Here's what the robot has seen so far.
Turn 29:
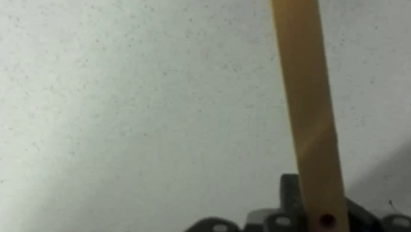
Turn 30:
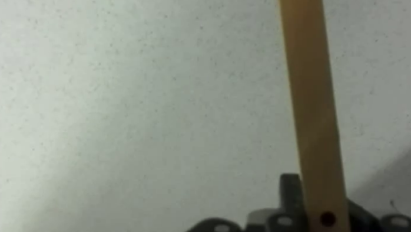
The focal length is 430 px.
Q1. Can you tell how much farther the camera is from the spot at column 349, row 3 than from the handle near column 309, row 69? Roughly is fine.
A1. 9 inches.

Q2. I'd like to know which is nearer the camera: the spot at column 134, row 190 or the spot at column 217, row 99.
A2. The spot at column 217, row 99.

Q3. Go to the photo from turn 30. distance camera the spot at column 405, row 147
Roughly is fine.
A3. 19 inches.

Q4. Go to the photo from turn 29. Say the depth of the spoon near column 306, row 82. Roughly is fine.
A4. 5 inches.

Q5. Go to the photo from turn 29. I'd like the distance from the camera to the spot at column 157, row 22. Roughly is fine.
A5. 14 inches.

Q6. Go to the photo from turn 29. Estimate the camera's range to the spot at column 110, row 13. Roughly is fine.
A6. 13 inches.

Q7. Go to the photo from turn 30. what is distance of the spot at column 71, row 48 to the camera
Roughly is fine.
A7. 14 inches.

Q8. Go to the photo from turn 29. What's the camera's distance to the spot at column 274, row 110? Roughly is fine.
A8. 17 inches.

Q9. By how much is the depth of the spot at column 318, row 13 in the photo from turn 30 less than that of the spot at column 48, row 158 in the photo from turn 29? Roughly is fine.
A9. 13 inches.

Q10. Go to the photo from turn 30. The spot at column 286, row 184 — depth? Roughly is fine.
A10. 6 inches.

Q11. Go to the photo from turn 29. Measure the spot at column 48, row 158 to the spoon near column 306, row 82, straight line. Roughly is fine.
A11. 15 inches.

